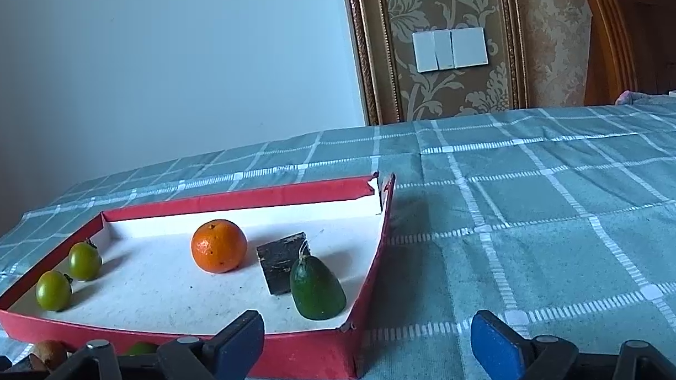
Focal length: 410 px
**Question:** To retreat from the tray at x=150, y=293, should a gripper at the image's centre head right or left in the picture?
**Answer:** right

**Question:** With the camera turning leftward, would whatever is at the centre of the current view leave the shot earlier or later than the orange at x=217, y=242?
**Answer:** earlier

